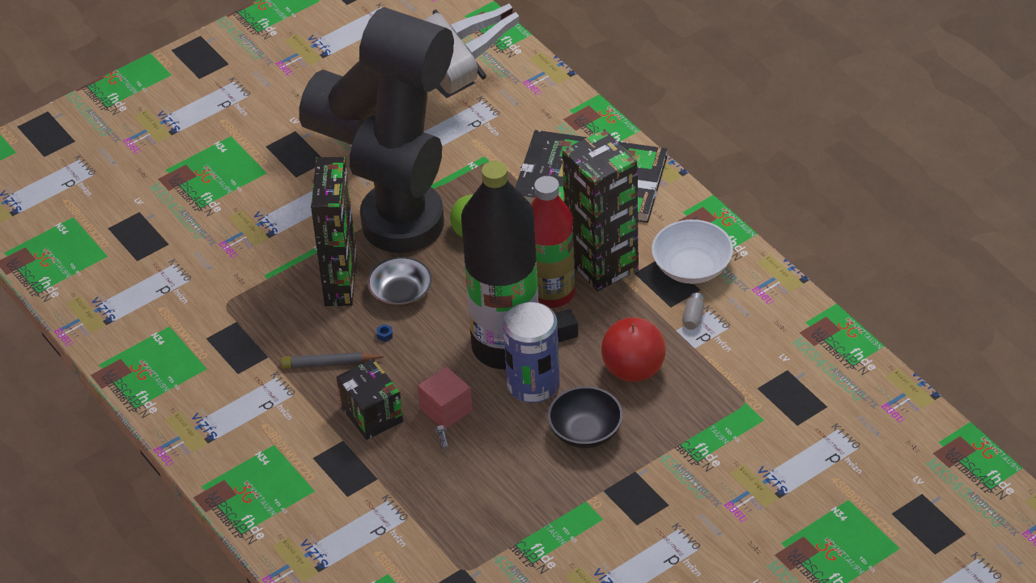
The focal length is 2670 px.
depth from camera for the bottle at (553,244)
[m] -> Looks like 3.35 m.
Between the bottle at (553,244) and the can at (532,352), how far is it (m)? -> ~0.17 m
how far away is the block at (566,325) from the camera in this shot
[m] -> 3.37 m, roughly.
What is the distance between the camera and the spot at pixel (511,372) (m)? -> Looks like 3.30 m.
